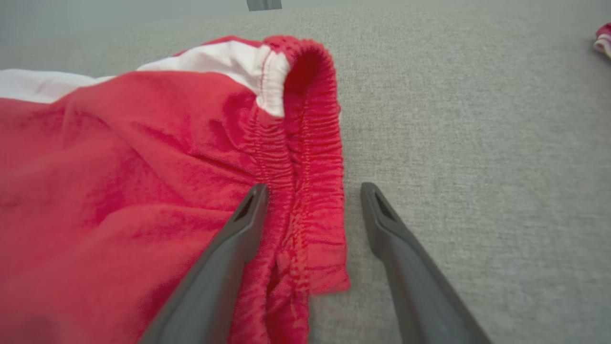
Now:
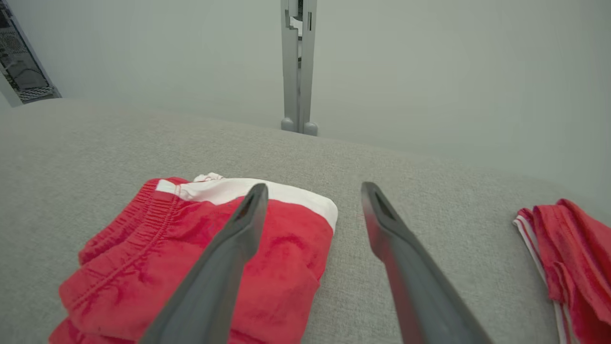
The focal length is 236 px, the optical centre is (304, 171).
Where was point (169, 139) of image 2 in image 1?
[84, 52]
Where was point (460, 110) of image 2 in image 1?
out of view
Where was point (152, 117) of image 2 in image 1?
[67, 38]
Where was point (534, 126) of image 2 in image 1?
out of view
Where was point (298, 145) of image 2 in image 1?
[259, 17]
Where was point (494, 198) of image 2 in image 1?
[556, 25]
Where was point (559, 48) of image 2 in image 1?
out of view
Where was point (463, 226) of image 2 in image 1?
[524, 61]
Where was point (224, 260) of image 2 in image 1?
on the gripper
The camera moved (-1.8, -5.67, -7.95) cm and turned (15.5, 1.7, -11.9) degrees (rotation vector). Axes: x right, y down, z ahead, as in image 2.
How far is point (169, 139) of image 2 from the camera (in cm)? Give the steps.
Same point in image 1: (84, 52)
Lens distortion: too large to triangulate
Depth by eye ≈ 33.7 cm
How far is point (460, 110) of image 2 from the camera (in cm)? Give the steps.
Same point in image 1: out of view, so can't triangulate
Depth by eye ≈ 54.6 cm
